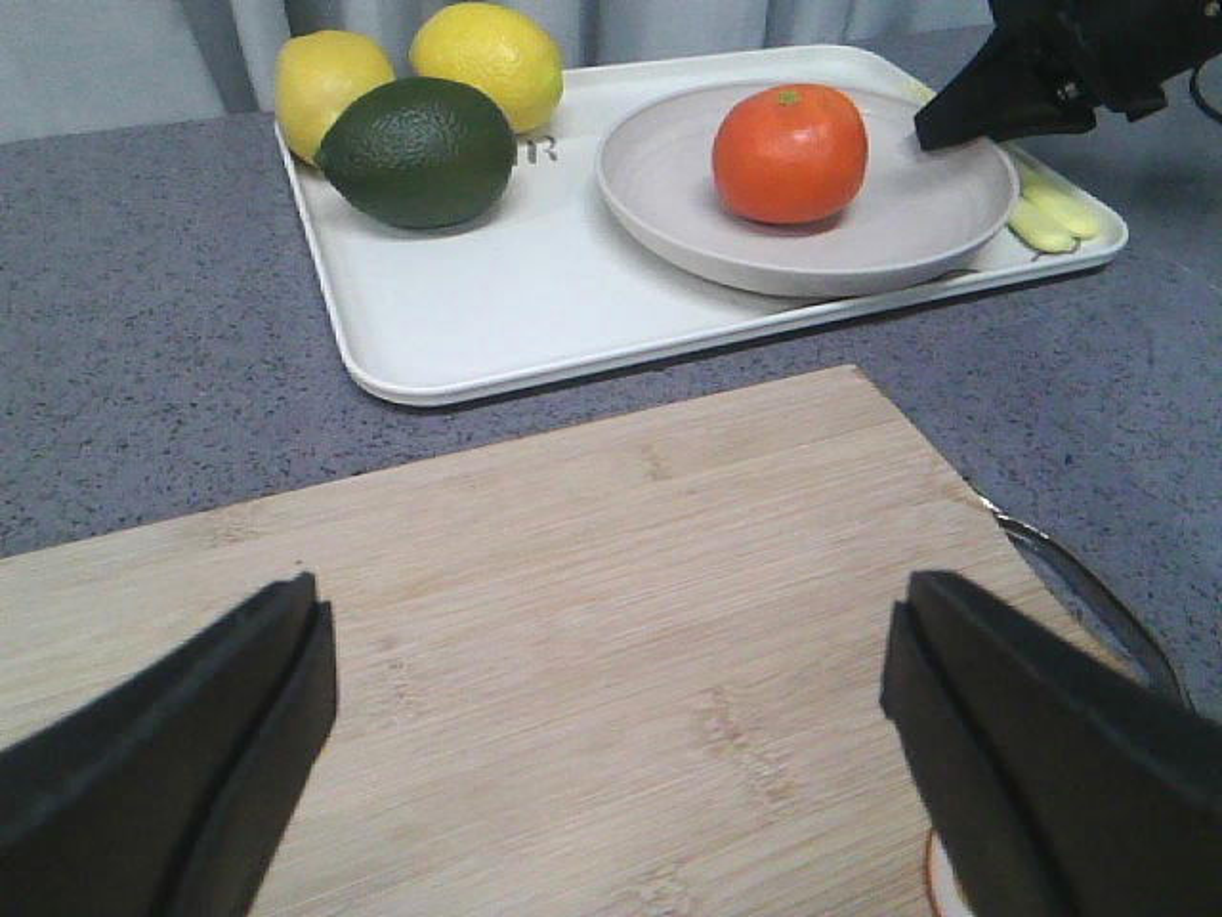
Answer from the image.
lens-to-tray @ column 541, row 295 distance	16.0 inches.
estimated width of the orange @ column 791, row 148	2.7 inches.
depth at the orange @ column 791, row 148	16.3 inches.
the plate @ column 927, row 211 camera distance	18.8 inches.
